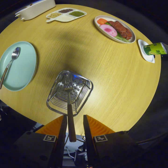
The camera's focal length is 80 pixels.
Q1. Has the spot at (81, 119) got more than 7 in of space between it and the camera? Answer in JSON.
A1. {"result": true}

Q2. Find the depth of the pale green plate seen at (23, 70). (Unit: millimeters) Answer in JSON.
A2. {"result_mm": 217}

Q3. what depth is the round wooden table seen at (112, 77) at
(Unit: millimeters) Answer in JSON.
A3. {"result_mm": 263}

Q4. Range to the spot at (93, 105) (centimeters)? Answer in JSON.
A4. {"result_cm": 26.7}

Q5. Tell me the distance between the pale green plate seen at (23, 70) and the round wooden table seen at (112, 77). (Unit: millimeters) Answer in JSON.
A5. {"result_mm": 330}

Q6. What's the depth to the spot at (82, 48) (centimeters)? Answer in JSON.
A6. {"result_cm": 24.0}

